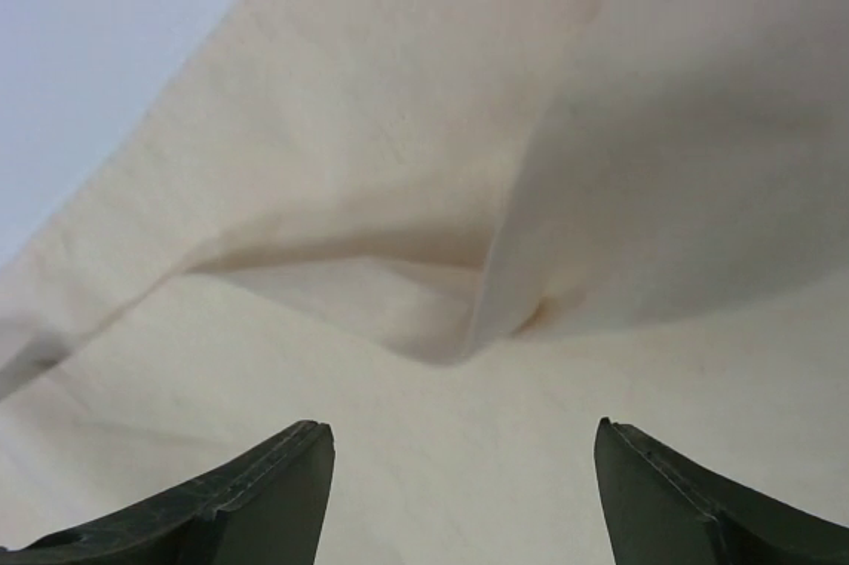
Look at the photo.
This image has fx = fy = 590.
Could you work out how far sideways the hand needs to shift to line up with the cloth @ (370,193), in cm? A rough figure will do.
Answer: Around 3 cm to the left.
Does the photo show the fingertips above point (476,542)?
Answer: Yes.
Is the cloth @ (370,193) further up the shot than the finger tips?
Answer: Yes.
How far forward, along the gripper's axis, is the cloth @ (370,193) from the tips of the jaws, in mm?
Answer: 106 mm more.
